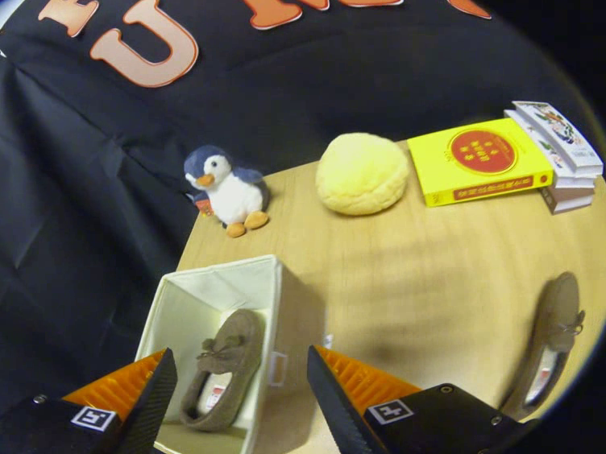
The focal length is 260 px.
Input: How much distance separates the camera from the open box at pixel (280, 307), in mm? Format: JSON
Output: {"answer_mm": 244}
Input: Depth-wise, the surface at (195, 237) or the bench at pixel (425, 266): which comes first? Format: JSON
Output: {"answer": "bench at pixel (425, 266)"}
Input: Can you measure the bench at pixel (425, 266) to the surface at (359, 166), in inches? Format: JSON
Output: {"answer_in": 8.0}
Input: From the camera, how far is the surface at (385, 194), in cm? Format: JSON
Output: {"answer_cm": 41.8}
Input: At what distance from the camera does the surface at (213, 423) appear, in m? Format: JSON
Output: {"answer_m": 0.240}
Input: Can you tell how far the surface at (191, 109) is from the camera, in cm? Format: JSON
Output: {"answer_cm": 64.8}
